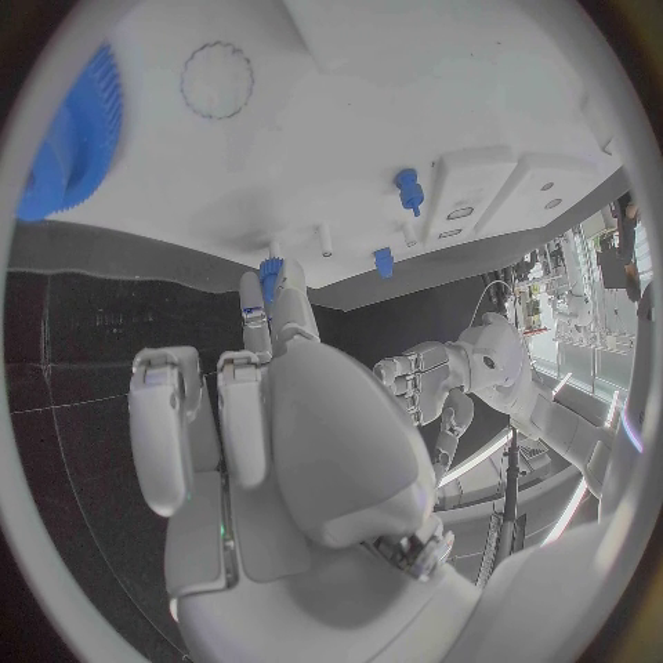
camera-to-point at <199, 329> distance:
57 cm.
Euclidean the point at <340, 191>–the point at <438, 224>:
10 cm.
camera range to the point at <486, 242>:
22 cm.
